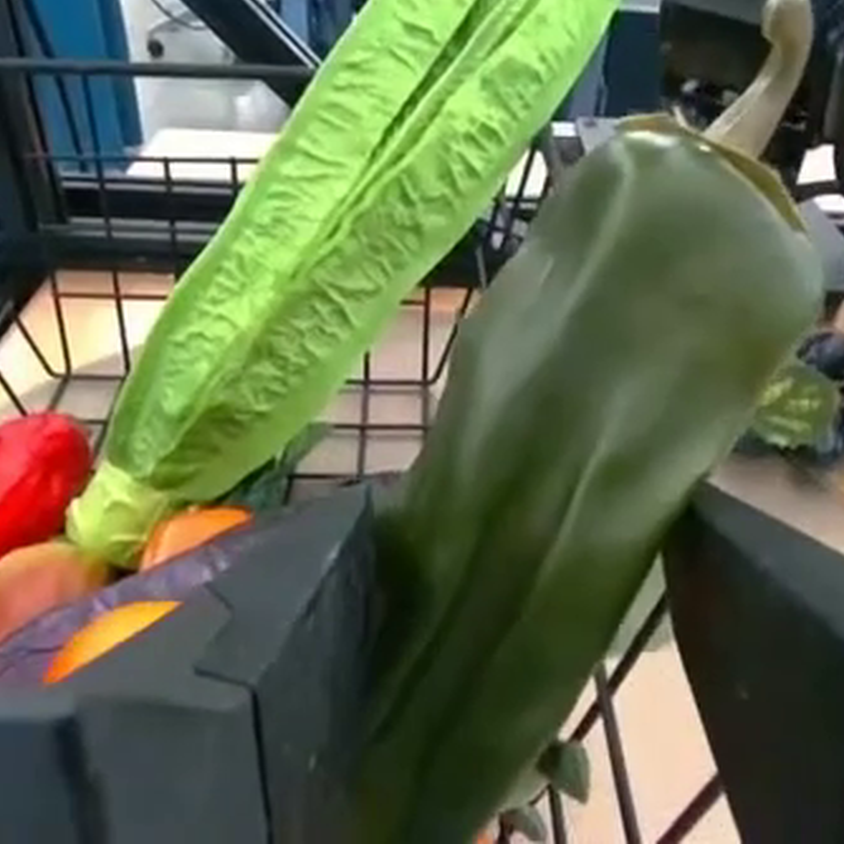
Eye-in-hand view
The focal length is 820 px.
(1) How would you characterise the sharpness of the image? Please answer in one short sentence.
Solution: The image is somewhat soft and lacks fine detail.
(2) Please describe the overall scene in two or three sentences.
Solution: A dark gripper holds a large, glossy dark green item with a curved stem above a black wire basket. Inside the basket are a light-green leafy item and several red, orange and purple objects that resemble produce. The background appears to be an indoor space with various pieces of equipment.
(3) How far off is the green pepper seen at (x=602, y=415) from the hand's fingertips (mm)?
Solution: 26
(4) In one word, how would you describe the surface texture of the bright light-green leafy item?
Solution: Wrinkled
